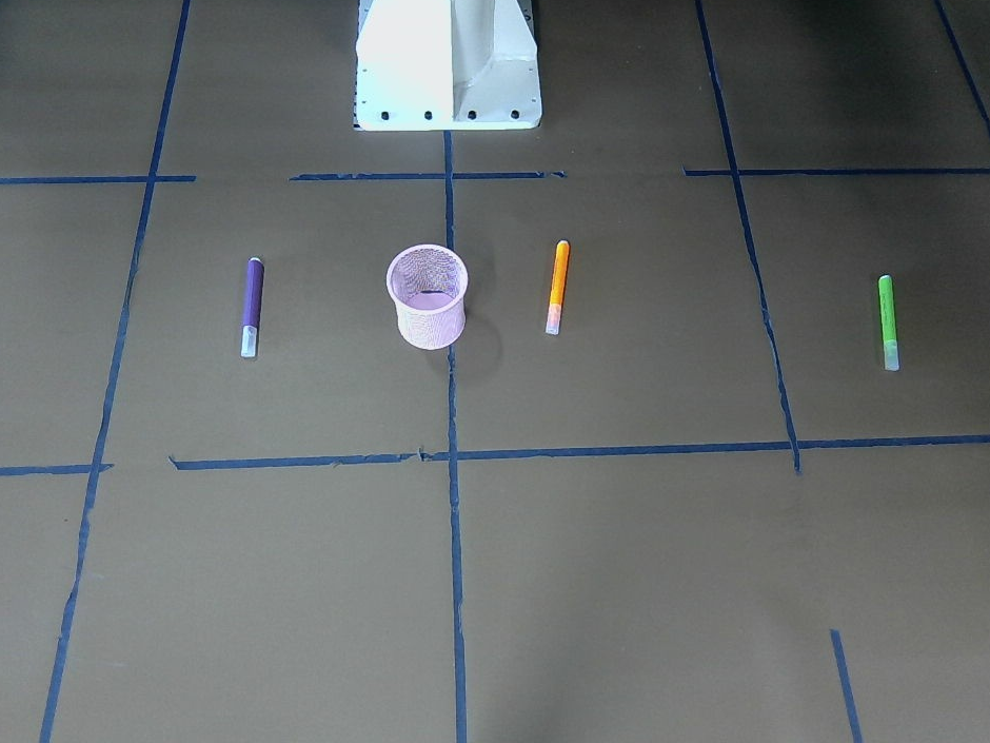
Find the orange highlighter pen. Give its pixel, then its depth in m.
(561, 254), 0.948 m
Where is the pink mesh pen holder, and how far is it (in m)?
(427, 282), 0.911 m
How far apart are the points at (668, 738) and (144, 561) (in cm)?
57.4
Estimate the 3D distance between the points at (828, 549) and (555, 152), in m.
0.619
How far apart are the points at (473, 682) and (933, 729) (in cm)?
47.2
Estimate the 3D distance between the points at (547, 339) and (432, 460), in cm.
20.7
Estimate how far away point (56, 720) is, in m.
0.709
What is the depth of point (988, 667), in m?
0.765
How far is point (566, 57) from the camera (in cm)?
109.6
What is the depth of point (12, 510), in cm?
78.7
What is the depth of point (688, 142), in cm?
104.3
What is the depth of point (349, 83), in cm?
105.9
